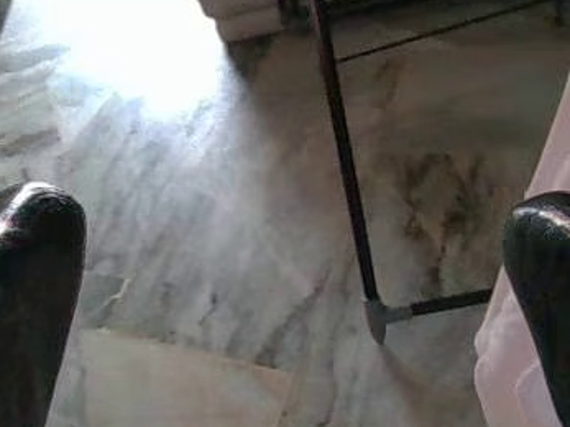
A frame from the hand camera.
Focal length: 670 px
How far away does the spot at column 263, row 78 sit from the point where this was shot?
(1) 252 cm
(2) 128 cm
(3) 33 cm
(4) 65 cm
(2)
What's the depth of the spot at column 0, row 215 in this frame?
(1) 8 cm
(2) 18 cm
(1)
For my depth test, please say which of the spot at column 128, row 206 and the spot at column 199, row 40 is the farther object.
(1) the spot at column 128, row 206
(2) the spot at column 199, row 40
(2)
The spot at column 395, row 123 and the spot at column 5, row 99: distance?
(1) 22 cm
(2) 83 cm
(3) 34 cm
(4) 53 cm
(2)
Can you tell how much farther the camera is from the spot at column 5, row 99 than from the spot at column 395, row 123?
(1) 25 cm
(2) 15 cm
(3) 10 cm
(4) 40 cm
(1)
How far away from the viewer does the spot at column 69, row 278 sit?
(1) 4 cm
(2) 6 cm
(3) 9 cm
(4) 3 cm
(3)
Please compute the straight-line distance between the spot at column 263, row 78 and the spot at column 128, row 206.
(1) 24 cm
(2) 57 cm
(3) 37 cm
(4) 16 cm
(3)
